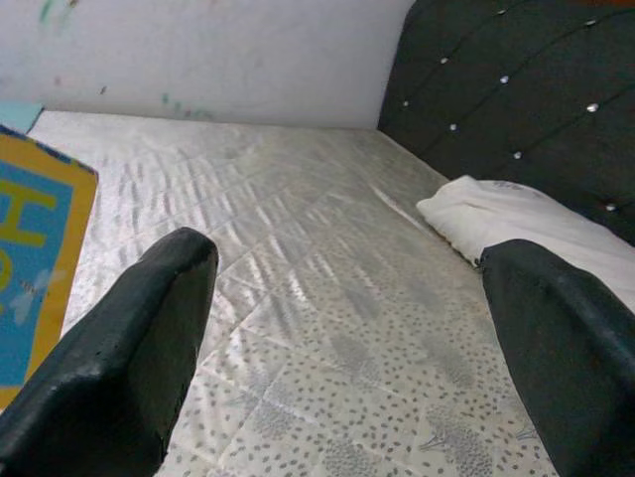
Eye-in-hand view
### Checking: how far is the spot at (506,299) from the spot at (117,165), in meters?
~1.060 meters

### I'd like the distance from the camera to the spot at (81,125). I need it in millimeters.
Around 1145 millimeters.

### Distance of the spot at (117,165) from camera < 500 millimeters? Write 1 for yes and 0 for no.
0

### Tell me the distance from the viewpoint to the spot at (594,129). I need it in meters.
Roughly 0.961 meters.

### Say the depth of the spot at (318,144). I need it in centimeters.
I'd say 139.7 centimeters.

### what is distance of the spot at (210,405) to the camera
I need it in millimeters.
I'd estimate 509 millimeters.

